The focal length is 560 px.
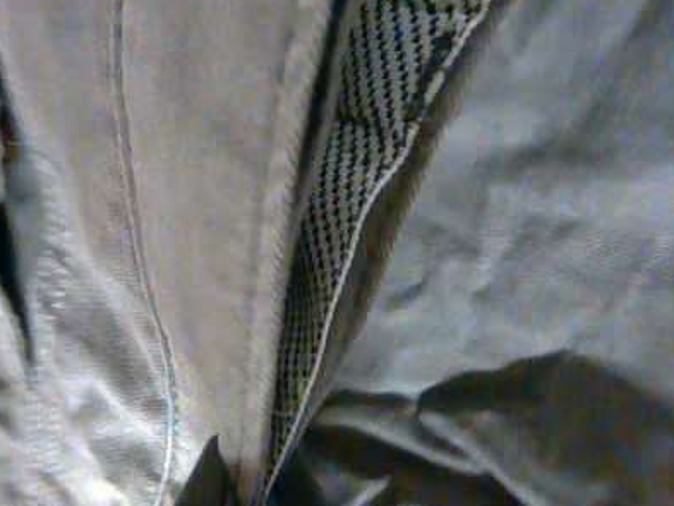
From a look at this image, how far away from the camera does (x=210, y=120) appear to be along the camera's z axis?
0.485 ft

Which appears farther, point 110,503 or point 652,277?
point 110,503

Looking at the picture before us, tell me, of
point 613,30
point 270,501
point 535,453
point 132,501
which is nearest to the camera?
point 270,501

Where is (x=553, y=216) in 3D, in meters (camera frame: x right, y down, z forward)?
(0.046, -0.008, 0.129)

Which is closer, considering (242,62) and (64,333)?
(242,62)

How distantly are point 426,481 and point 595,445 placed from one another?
0.134ft

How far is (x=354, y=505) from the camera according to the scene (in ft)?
0.505

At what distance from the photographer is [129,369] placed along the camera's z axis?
0.601 ft

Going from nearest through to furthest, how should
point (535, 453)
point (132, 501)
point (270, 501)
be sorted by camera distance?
point (270, 501) → point (535, 453) → point (132, 501)

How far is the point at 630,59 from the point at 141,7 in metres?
0.121

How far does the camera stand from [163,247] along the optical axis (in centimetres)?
16.6

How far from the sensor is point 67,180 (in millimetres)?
184

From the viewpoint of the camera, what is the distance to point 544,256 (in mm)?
131

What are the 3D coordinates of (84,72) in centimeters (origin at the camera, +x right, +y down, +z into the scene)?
(-8.0, -5.7, 16.8)

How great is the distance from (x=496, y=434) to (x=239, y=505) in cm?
8.5

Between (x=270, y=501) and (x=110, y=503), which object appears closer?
(x=270, y=501)

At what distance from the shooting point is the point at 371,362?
146mm

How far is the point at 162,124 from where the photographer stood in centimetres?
15.6

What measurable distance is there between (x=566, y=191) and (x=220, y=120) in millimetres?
85

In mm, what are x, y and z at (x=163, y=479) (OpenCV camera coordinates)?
(-60, 79, 185)

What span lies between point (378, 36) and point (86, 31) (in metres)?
0.097

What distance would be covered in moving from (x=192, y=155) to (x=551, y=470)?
12.1 centimetres

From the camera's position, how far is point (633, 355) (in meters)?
0.129
